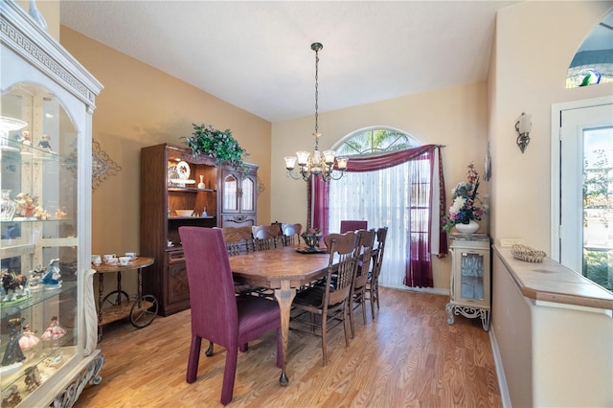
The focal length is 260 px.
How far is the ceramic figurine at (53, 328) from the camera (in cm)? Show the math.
Endpoints: (41, 338), (61, 325)
Real size ≈ 14.5 cm
Size in pixels = √((61 - 41)² + (338 - 325)²) = 24 px
Depth = focal length · real size / size in pixels = 260 · 14.5 / 24 = 157.1 cm
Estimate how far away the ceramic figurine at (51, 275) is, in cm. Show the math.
Endpoints: (51, 259), (51, 288)
Real size ≈ 17.3 cm
Size in pixels = 288 - 259 = 29 px
Depth = focal length · real size / size in pixels = 260 · 17.3 / 29 = 155.1 cm
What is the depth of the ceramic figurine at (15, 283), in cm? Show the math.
Endpoints: (9, 270), (9, 300)
Real size ≈ 15.0 cm
Size in pixels = 300 - 270 = 30 px
Depth = focal length · real size / size in pixels = 260 · 15.0 / 30 = 130.0 cm
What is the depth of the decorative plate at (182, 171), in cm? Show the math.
Endpoints: (183, 160), (183, 179)
Real size ≈ 25.1 cm
Size in pixels = 179 - 160 = 19 px
Depth = focal length · real size / size in pixels = 260 · 25.1 / 19 = 343.5 cm
